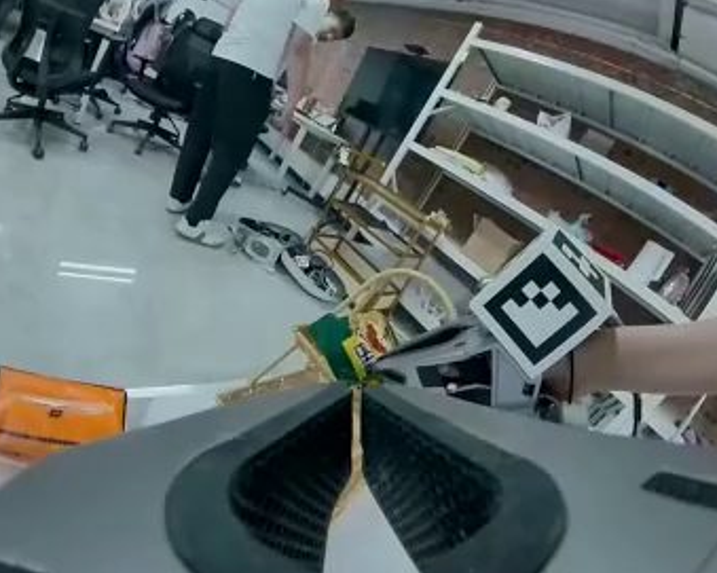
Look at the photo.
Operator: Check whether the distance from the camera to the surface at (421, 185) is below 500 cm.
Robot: Yes.
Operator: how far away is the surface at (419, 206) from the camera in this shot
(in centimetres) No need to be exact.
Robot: About 255 cm.
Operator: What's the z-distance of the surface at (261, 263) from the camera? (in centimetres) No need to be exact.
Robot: About 170 cm.
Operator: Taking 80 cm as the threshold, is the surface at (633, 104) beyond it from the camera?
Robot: Yes.
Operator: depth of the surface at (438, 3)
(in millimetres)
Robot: About 2373 mm.
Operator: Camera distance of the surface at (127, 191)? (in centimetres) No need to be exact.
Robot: About 150 cm.
